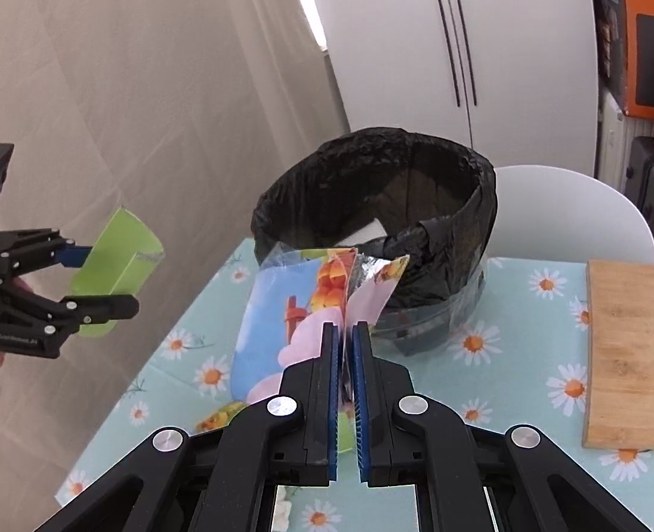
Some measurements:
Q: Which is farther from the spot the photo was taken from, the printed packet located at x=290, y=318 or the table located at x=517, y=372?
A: table
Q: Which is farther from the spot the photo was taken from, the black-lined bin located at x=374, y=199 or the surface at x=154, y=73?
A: surface at x=154, y=73
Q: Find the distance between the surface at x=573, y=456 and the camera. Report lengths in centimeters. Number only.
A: 25.7
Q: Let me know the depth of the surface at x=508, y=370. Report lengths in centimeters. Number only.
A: 35.5
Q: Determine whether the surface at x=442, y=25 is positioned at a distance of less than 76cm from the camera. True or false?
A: False.
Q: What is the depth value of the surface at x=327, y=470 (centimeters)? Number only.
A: 6.6
